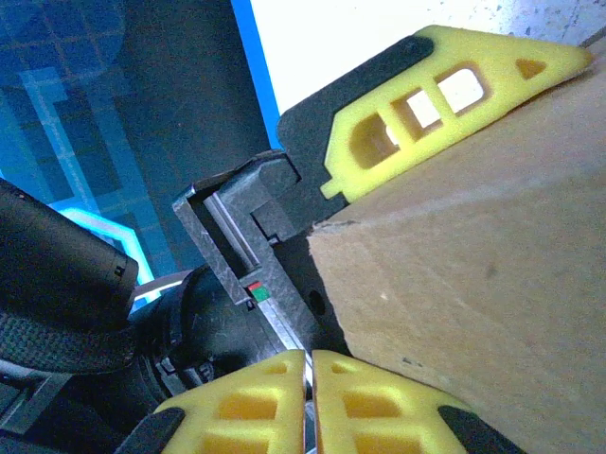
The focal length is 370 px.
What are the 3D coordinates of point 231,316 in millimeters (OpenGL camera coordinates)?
(-22, -26, -112)

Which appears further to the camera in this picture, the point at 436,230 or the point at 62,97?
the point at 62,97

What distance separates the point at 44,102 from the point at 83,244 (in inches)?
14.22

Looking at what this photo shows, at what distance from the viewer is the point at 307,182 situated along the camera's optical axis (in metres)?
0.083

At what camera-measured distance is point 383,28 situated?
26.0 centimetres

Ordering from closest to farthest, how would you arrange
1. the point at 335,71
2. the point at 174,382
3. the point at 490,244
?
the point at 490,244 → the point at 174,382 → the point at 335,71

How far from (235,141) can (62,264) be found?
1.330ft

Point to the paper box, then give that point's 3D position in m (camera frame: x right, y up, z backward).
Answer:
[473, 284], at (0.023, -0.007, -0.051)

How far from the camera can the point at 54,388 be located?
12.1 centimetres

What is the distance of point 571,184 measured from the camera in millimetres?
38

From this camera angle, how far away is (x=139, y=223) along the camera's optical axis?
1.512 ft

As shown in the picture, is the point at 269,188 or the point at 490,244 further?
the point at 269,188

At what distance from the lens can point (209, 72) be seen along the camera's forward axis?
0.473m

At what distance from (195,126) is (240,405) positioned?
455 millimetres

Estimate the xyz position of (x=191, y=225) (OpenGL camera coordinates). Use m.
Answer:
(-0.030, 0.001, -0.098)

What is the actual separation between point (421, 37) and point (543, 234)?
0.184 ft

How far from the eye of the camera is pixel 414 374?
7.2 centimetres

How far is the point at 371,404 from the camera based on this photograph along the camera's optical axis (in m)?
0.072
